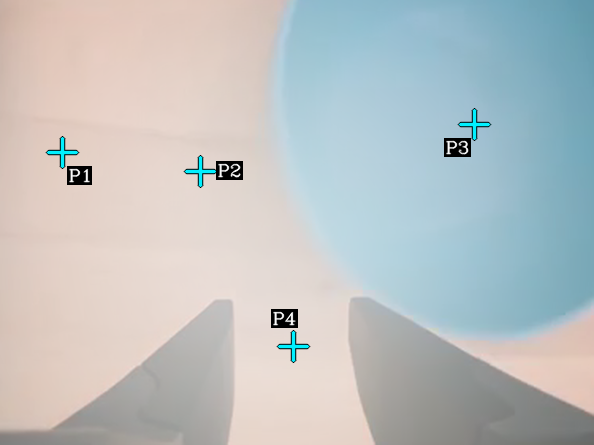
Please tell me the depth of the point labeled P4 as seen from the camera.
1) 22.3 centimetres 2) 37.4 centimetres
1
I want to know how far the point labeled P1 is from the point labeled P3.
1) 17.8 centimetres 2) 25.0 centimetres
1
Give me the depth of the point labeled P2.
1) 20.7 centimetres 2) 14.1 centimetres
1
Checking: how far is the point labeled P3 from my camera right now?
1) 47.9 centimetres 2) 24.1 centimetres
2
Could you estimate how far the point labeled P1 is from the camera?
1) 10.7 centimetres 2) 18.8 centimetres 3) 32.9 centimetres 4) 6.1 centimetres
2
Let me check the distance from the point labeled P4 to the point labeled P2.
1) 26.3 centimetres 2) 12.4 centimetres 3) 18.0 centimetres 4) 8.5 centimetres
4
